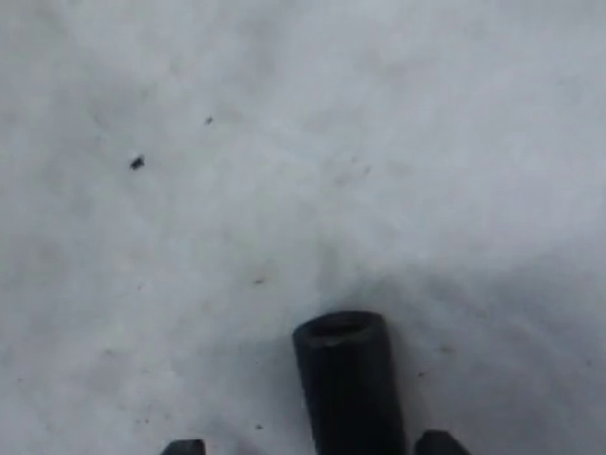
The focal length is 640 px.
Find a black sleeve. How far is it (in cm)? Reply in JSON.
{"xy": [350, 405], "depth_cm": 12.3}
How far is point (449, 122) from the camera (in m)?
0.123
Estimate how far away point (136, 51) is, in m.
0.126
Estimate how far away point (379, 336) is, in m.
0.124
